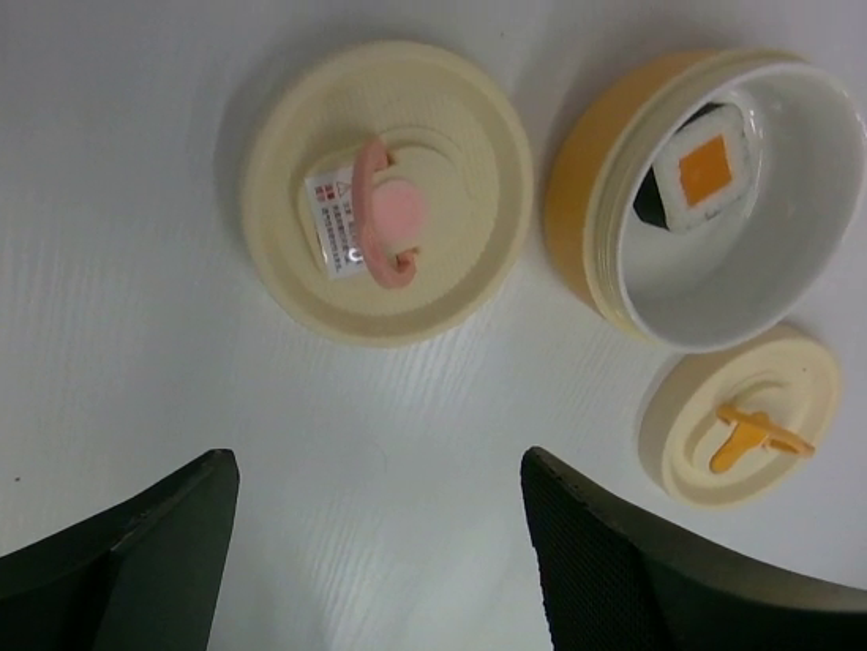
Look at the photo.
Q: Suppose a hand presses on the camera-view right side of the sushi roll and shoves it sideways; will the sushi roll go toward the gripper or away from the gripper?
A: Toward the gripper.
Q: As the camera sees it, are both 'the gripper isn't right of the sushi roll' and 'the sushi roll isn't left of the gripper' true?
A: Yes.
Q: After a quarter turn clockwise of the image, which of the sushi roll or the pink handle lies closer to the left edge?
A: The pink handle.
